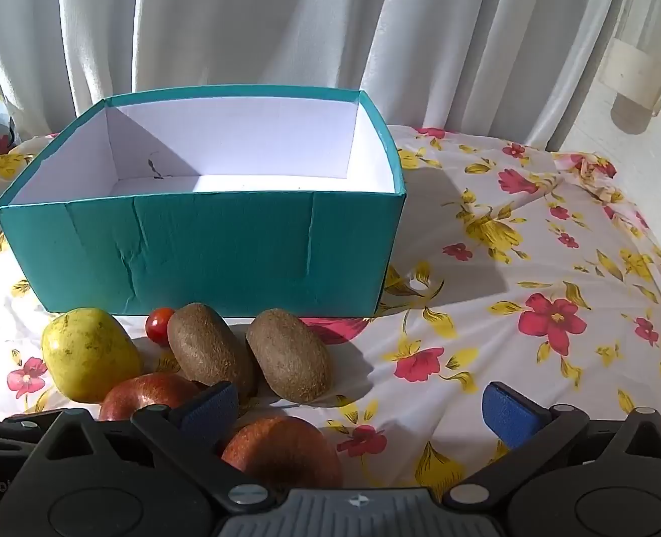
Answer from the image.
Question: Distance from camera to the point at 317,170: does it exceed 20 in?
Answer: Nope.

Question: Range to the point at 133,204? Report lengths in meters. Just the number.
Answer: 0.190

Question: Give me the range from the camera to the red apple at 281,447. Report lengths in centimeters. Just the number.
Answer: 15.9

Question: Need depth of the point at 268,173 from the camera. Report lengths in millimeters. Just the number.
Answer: 413

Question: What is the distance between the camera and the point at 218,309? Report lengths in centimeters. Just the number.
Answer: 26.0

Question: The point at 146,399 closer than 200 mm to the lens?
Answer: Yep.

